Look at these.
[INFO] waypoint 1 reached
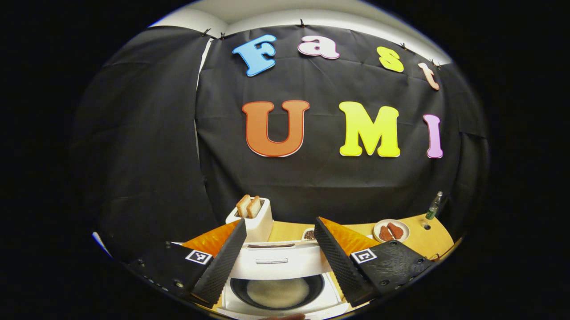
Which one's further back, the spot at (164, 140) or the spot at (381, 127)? spot at (381, 127)
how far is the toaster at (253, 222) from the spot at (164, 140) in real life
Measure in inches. 21.3
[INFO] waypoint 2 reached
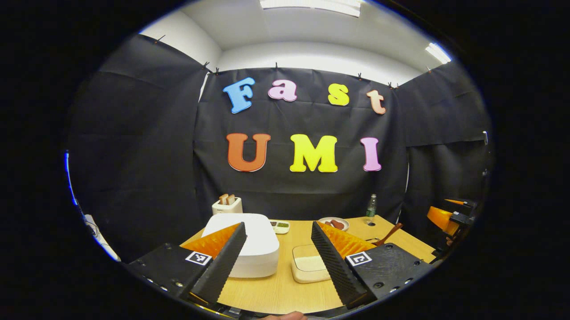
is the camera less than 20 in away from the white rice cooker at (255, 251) Yep
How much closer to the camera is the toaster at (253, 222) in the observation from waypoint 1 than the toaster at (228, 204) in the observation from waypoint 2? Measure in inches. 10.6
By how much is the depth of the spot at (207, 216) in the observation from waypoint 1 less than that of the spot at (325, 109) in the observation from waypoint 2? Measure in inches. 10.7
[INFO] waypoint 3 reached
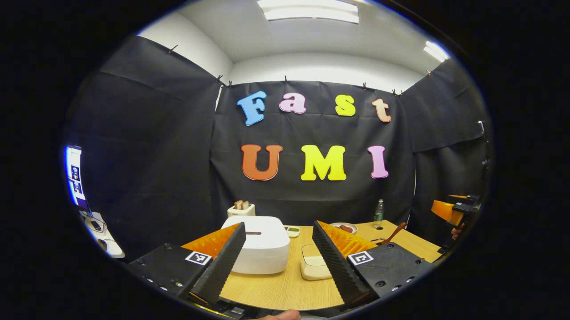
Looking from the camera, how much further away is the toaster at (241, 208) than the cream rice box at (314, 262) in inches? 13.2
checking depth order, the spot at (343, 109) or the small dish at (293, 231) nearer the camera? small dish at (293, 231)
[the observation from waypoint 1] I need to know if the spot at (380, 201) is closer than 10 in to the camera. Nope
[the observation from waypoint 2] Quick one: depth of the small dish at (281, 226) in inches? 27.9
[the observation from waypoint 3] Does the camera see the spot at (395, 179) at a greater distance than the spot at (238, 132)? Nope
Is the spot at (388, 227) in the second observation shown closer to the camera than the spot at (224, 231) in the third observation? Nope
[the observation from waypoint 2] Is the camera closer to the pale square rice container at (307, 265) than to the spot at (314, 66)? Yep
